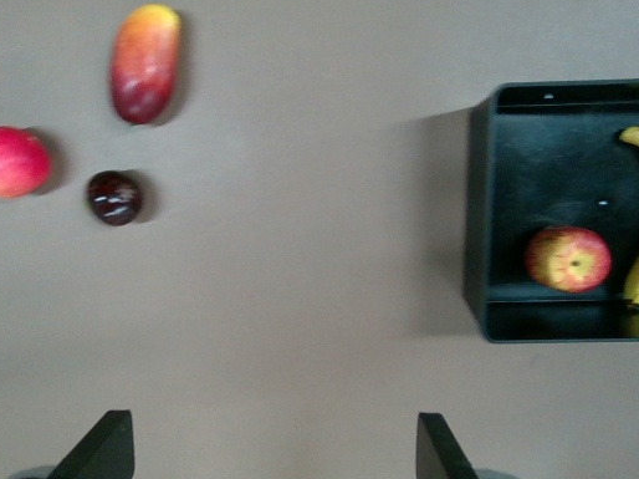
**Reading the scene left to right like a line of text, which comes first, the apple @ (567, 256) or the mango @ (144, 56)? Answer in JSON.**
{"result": "the mango"}

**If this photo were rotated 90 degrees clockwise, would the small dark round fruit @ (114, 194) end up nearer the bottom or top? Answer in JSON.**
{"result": "top"}

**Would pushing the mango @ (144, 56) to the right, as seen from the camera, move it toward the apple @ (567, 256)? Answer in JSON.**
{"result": "yes"}

